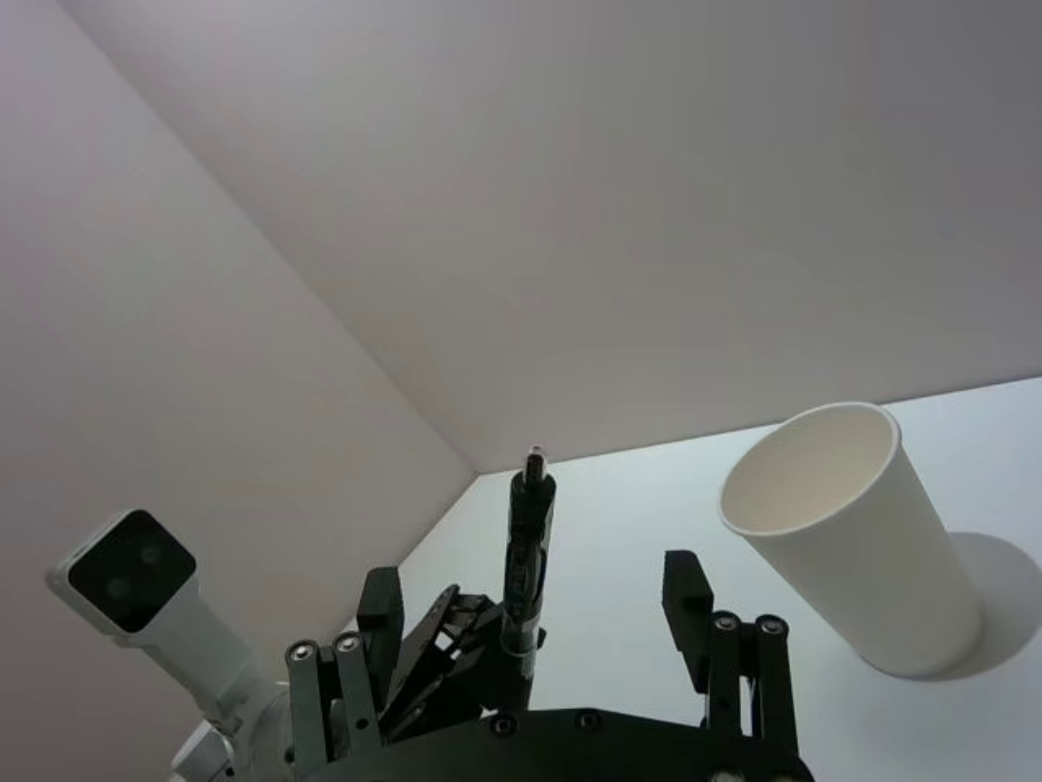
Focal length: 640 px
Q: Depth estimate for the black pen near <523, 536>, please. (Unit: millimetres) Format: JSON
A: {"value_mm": 166}
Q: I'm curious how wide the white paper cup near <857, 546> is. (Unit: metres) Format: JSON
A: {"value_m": 0.071}
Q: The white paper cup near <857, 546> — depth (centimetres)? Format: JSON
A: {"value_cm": 26.6}
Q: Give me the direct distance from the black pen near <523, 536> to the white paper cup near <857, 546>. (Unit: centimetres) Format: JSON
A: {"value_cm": 17.5}
